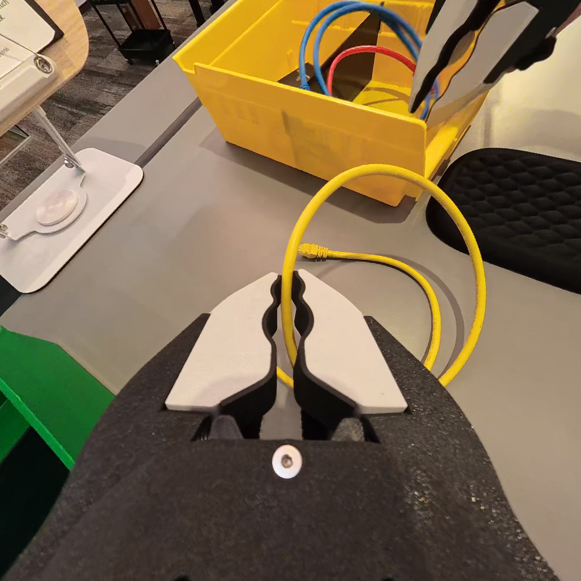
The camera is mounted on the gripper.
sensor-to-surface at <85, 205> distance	34.9 centimeters
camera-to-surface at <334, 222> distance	27.4 centimeters
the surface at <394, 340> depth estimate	8.4 centimeters
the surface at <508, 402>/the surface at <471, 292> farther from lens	the surface at <471, 292>
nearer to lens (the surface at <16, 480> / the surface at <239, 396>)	the surface at <239, 396>
